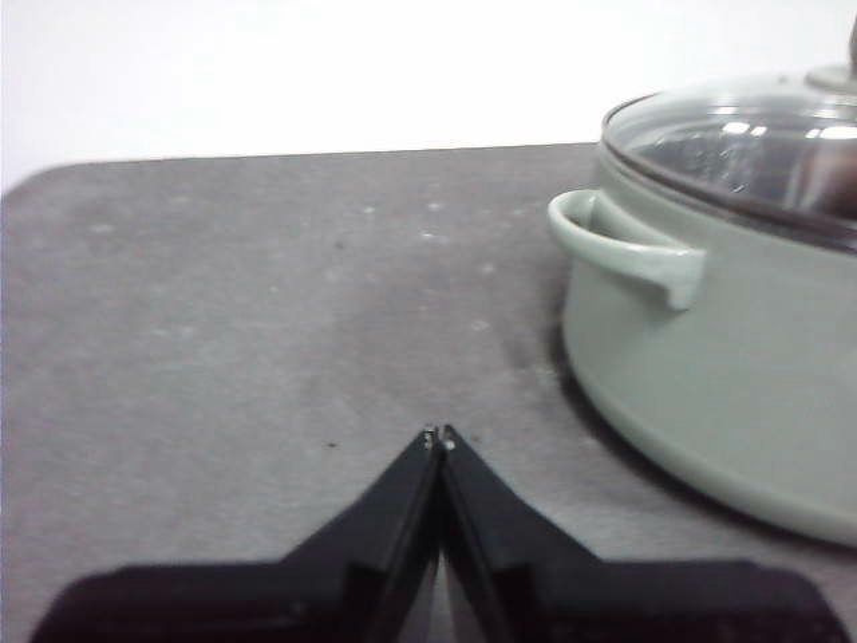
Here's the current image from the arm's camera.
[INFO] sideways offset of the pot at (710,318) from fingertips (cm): right by 10
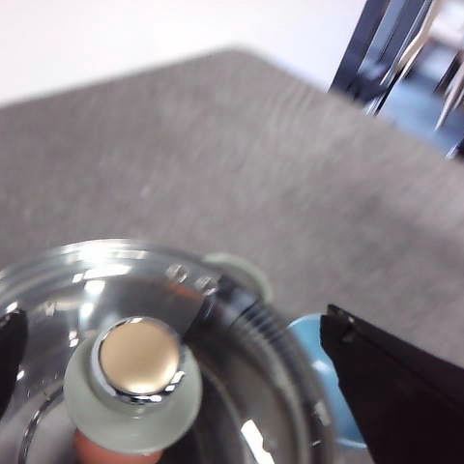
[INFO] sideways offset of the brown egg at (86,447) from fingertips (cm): left by 5
